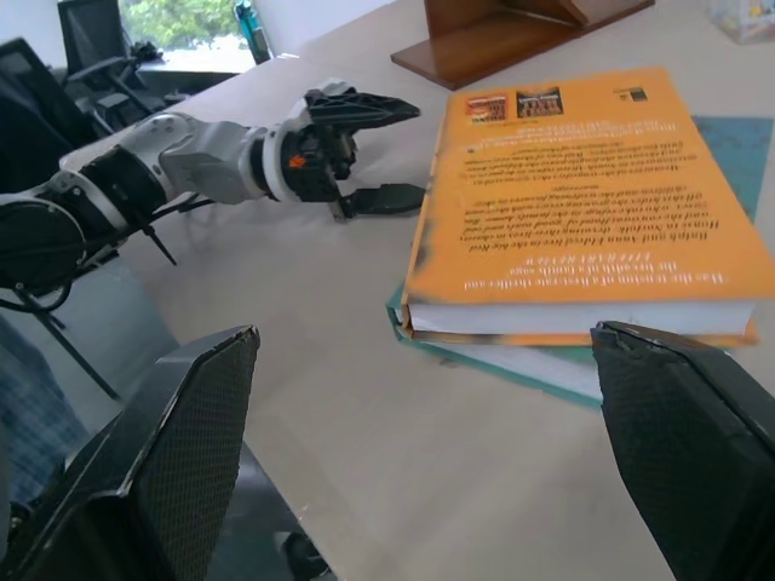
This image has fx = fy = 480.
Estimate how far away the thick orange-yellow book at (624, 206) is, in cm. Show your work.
Actual span ≈ 15.9 cm
Edges: (423, 206), (739, 206)
Span in pixels = 739 - 423 = 316 px
Depth = focal length · actual span / span in pixels = 480 · 15.9 / 316 = 24.2 cm
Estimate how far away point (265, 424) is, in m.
0.277
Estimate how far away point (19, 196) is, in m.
0.326
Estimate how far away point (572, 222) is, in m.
0.245
